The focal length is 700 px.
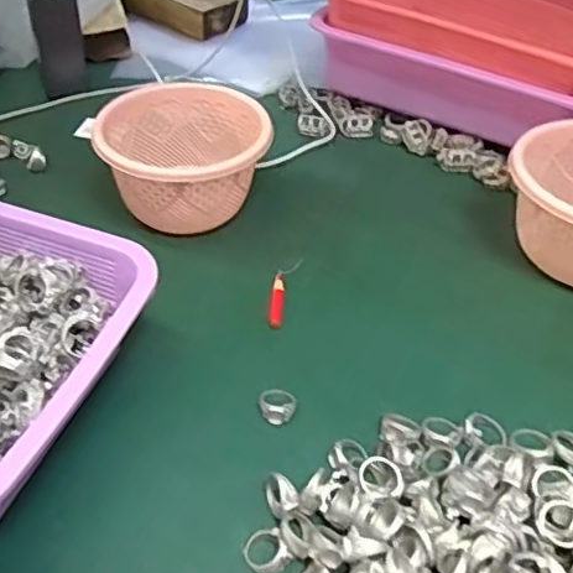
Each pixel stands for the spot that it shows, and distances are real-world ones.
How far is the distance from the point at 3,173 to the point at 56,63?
17.5 cm

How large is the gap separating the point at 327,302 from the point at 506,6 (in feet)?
1.30

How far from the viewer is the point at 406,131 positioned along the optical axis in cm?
72.7

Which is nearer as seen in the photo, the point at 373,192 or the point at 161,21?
the point at 373,192

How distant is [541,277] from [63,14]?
1.807 ft

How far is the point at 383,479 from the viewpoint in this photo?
1.465ft

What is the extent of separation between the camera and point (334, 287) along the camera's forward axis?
57.0 centimetres

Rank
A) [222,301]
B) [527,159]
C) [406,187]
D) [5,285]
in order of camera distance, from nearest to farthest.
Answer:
[5,285] < [222,301] < [527,159] < [406,187]

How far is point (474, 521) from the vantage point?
40.8cm

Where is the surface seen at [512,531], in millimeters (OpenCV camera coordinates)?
(118, 128, 404)

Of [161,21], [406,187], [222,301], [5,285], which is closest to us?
[5,285]

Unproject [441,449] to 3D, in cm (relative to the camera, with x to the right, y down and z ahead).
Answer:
(9.4, 10.0, 46.5)

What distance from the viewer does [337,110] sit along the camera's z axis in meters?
0.77

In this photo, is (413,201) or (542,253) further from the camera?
(413,201)

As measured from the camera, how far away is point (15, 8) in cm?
82.8

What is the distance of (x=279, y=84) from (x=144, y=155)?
219 millimetres

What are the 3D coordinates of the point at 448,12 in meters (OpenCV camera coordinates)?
(0.166, -0.286, 0.728)

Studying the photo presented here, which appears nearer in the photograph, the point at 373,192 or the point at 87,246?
the point at 87,246

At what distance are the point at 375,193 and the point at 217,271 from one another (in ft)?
0.63

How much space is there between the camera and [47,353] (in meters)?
0.42

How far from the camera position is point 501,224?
64.2cm

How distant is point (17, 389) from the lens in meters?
0.39

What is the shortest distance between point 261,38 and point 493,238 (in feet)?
1.28
